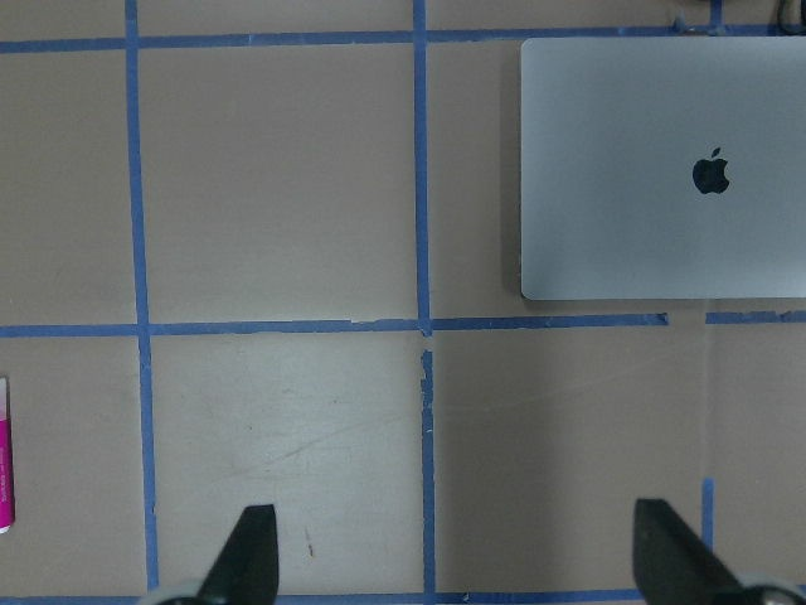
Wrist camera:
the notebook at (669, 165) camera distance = 18.9 inches
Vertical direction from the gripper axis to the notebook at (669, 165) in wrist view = up
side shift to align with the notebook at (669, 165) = right: 7.9 inches
